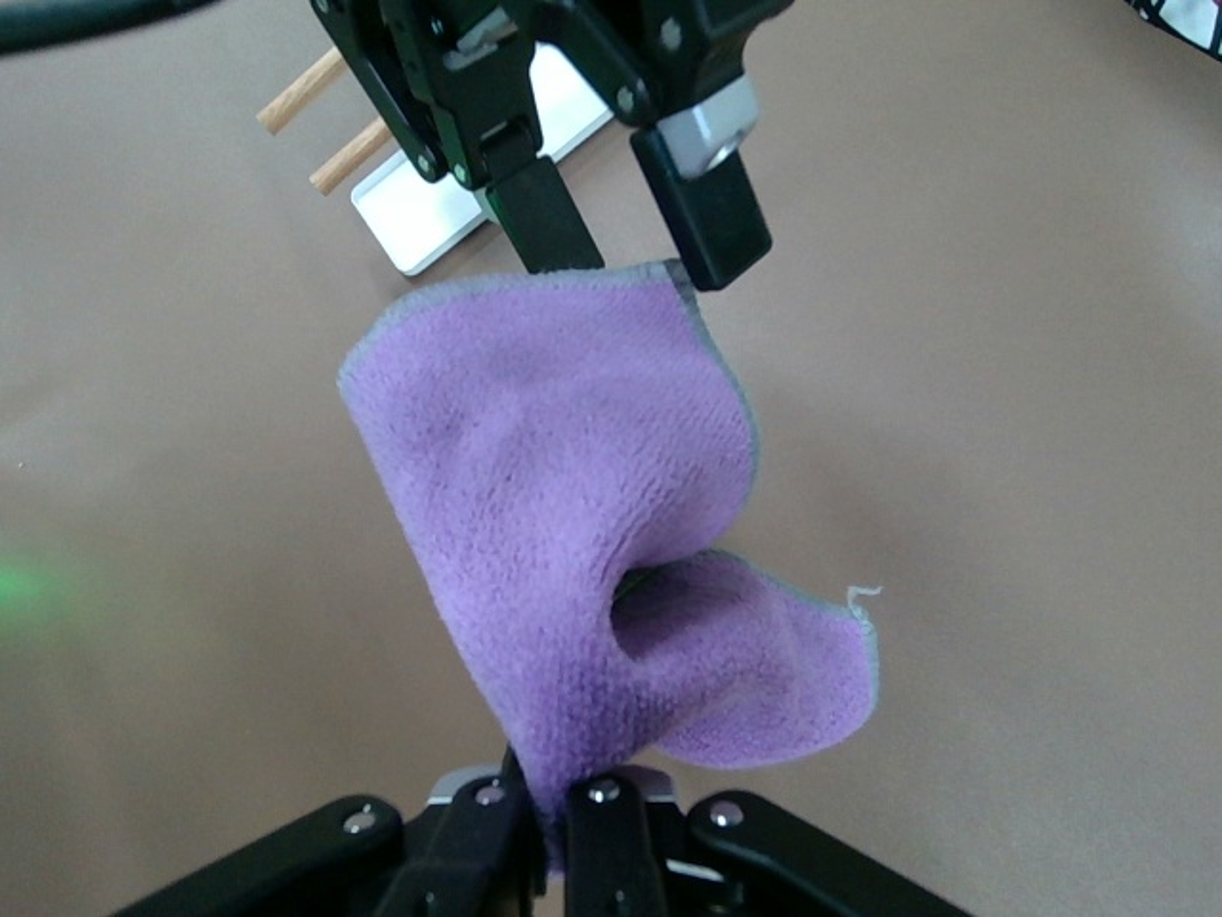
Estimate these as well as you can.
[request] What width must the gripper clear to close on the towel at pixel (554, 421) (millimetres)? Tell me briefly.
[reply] A grasp on the towel at pixel (554, 421) requires a jaw opening of about 77 millimetres.
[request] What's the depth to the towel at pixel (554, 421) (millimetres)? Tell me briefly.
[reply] The distance from the camera to the towel at pixel (554, 421) is 158 millimetres.
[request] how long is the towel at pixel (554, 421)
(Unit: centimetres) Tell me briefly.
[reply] The object referred to as the towel at pixel (554, 421) is roughly 11.9 centimetres long.
